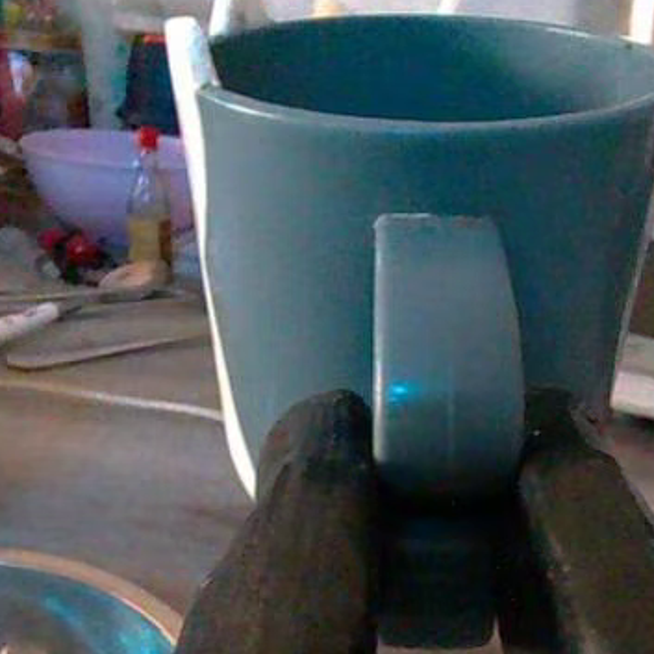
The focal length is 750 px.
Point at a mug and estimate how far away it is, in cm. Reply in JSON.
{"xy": [425, 188], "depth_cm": 9.1}
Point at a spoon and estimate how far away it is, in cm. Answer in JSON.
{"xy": [132, 280], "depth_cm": 47.7}
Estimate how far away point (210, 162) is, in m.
0.108
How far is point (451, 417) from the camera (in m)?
0.073
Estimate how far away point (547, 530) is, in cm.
6.7
